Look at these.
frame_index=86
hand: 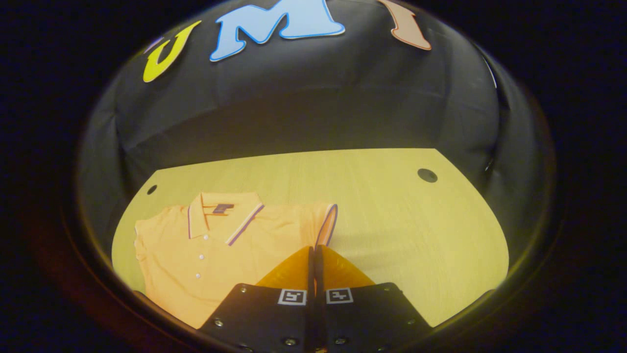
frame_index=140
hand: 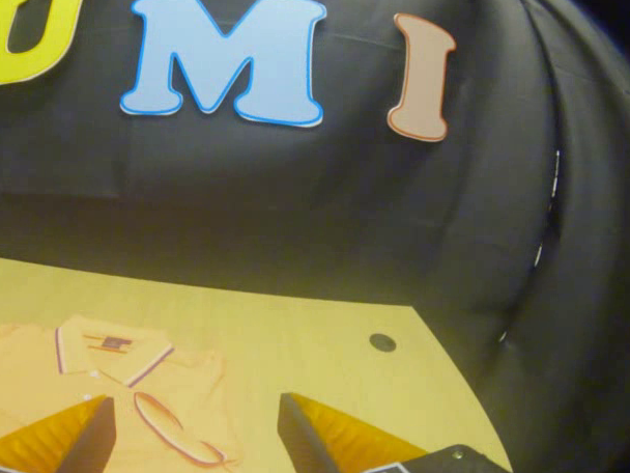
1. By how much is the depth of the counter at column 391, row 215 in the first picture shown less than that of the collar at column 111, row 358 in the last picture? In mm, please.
119mm
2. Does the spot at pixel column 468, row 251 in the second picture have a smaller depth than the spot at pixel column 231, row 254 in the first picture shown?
no
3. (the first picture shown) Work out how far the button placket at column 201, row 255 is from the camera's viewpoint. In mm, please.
179mm
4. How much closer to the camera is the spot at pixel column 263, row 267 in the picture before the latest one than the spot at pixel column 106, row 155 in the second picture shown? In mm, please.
315mm
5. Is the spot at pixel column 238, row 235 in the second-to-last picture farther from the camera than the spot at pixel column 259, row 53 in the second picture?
no
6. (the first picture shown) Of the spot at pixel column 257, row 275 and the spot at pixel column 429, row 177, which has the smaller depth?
the spot at pixel column 257, row 275
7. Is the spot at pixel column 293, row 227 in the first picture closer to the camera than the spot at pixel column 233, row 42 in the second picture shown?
yes
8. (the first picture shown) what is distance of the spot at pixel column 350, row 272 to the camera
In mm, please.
90mm
